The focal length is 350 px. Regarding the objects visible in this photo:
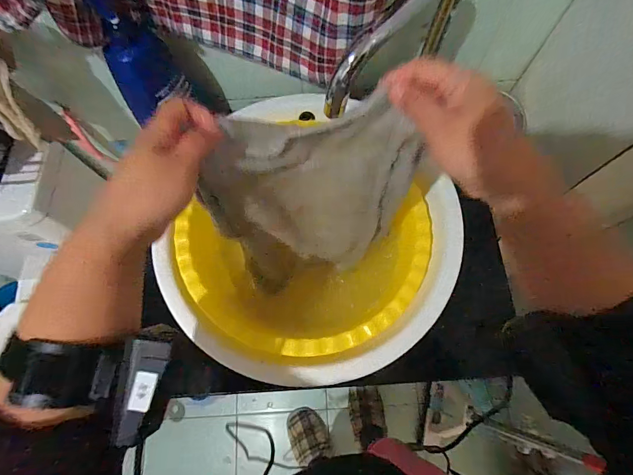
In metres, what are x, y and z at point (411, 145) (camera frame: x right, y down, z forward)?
(0.078, -0.075, 0.288)

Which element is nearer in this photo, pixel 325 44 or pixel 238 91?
pixel 325 44

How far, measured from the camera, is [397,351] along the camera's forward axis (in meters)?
0.472

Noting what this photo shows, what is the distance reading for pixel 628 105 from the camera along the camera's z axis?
461mm

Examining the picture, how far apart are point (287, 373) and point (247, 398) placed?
2.829 ft

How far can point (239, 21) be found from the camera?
1.365 ft

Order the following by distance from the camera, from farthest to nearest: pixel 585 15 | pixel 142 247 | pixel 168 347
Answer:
pixel 585 15 > pixel 142 247 > pixel 168 347

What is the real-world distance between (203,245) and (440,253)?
1.138 ft

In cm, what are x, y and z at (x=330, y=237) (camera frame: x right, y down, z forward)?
(1.9, 0.0, 48.1)

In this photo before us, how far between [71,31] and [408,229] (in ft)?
1.585

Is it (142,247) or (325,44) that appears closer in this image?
(142,247)

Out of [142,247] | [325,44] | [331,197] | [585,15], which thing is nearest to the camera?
[142,247]

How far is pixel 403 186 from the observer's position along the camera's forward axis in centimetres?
33.7

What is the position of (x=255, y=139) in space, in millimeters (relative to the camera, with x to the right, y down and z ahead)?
(-56, -90, 321)

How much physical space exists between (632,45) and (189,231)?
619 mm

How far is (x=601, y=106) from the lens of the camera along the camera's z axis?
486mm

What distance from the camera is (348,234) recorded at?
0.482 m

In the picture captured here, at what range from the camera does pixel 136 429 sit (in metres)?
0.218

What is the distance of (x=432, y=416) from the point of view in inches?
43.96

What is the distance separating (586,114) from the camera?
50.2cm

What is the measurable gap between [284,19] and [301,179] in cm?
18.0

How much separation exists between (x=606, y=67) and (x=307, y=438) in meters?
1.115
